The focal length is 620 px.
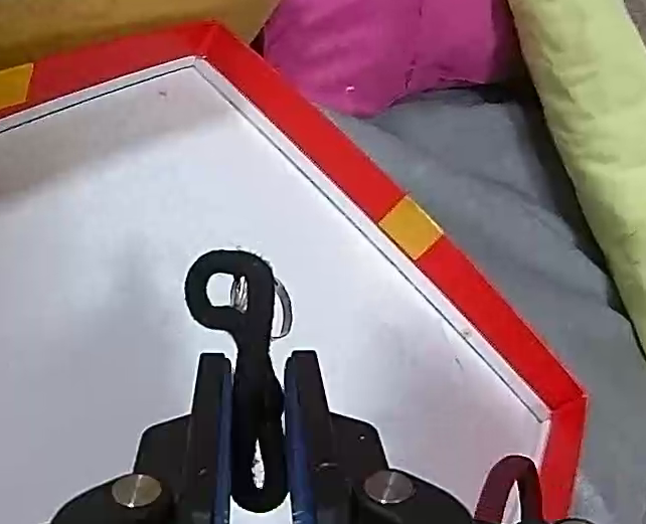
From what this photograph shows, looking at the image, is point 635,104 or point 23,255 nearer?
point 23,255

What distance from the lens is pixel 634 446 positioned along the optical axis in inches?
14.51

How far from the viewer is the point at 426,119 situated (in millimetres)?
437

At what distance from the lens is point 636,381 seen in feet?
1.418

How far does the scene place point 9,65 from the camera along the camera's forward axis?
0.196 metres

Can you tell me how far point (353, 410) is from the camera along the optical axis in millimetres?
226

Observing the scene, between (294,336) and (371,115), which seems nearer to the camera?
(294,336)

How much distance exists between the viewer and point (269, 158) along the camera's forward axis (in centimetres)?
28.8

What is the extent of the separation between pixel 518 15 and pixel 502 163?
11.9 centimetres

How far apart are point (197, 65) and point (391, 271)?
0.458 feet

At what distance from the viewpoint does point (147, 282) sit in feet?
0.675

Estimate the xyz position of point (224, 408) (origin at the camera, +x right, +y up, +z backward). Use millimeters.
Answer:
(-16, -24, -99)

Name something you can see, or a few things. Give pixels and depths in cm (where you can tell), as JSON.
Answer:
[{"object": "small metal ring", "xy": [240, 294]}, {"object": "black cord", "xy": [250, 417]}, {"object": "red box", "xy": [443, 253], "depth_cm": 28.5}]

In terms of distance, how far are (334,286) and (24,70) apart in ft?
0.496

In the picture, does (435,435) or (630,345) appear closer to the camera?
(435,435)

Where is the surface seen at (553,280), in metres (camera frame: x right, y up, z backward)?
(0.167, -0.015, -0.424)

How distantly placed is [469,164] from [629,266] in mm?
159

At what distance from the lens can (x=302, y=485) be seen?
0.084m
